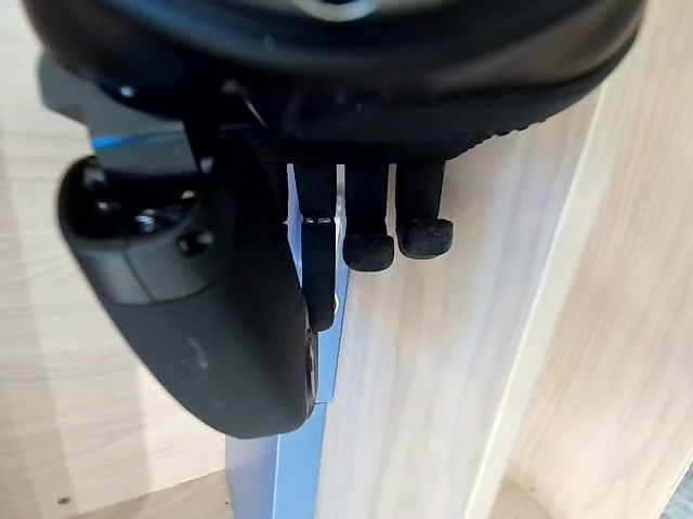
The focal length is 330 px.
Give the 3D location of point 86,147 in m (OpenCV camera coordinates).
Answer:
(-0.228, -0.098, 0.278)

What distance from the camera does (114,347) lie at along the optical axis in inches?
12.61

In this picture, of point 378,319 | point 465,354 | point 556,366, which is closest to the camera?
point 465,354

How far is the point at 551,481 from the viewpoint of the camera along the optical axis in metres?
0.462

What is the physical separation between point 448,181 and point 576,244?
1.66 inches

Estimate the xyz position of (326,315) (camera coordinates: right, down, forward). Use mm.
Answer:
(-10, 22, 133)

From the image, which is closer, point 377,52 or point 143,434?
point 377,52

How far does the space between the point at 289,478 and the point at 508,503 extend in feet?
1.320

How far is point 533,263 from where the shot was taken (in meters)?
0.090

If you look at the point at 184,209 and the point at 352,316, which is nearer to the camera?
the point at 184,209

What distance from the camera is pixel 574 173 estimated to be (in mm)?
79

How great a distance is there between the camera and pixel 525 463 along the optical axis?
0.495m

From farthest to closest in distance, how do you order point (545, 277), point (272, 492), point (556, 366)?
1. point (556, 366)
2. point (272, 492)
3. point (545, 277)

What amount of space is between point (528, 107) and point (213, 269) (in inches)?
2.27

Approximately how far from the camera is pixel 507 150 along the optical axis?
94mm

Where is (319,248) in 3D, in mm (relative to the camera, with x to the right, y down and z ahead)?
(-13, -6, 133)

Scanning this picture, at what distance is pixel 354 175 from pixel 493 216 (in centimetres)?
4.8

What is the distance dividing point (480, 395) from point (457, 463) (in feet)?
0.103

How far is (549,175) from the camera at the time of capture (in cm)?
8.4

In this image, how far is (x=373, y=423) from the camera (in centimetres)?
16.8

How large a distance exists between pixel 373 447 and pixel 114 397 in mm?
305

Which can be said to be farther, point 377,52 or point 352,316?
point 352,316

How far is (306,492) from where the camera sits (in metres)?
0.241
